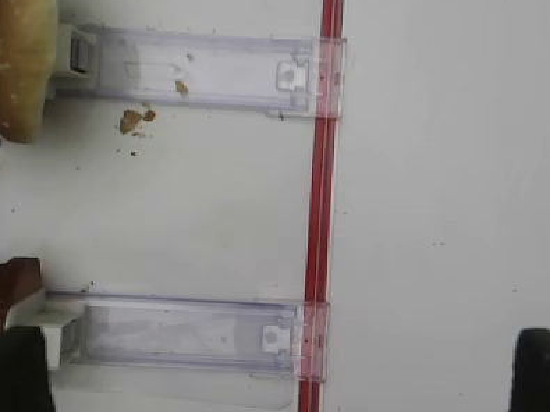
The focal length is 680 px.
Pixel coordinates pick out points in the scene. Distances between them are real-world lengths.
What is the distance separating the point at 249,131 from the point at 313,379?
0.124 m

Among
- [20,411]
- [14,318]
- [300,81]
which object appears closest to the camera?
[20,411]

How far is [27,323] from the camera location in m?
0.287

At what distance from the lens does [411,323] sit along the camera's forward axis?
331 millimetres

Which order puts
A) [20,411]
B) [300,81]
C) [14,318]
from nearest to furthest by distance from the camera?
1. [20,411]
2. [14,318]
3. [300,81]

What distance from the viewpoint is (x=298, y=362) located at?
0.331 m

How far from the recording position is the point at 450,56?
328mm

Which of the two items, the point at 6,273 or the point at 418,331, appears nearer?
the point at 6,273

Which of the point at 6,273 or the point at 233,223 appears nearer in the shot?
the point at 6,273

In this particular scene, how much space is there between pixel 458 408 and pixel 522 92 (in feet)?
0.513

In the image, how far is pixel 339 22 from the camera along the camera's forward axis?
12.87 inches

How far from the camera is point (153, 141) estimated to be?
328 mm

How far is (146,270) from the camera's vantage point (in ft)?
1.081

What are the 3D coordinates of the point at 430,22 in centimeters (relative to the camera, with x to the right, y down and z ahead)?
(7.5, -8.9, 32.7)

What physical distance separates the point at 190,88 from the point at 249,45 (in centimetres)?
3.6

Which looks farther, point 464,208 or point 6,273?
point 464,208

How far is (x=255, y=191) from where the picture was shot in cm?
32.9

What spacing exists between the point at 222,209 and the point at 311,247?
0.047 metres

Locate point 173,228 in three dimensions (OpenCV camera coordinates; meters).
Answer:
(-0.049, 0.011, 0.329)

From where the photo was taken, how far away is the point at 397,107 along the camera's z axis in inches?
12.93

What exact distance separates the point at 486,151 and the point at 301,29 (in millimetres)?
107

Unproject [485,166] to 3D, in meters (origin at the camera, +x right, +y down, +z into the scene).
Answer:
(0.102, -0.019, 0.330)
